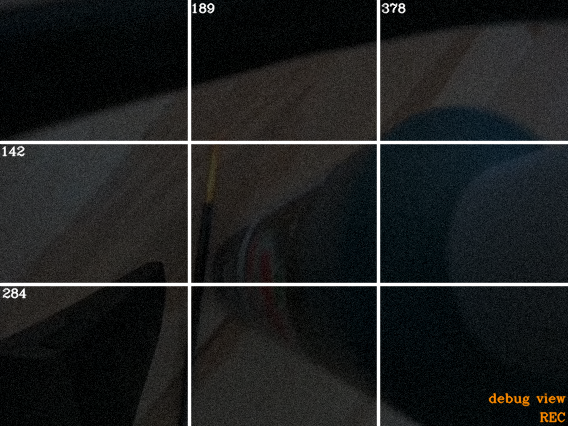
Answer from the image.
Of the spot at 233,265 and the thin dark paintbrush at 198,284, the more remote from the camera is the thin dark paintbrush at 198,284.
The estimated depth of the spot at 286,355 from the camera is 18.6 cm.
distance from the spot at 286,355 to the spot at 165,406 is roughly 5.9 cm
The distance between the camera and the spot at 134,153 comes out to 17.3 cm.
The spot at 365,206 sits 6.3 cm from the camera.
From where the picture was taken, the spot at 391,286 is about 5.8 cm away.
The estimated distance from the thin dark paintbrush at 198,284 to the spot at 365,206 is 12.9 cm.
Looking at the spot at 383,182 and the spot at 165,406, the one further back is the spot at 165,406.
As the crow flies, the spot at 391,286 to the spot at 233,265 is 8.9 cm.
